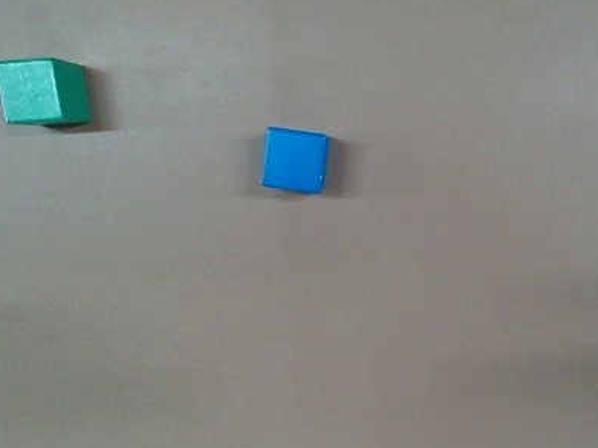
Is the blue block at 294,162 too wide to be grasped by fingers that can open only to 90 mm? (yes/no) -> no
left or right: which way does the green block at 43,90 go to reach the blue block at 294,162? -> right
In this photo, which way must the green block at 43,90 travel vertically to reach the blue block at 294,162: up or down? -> down
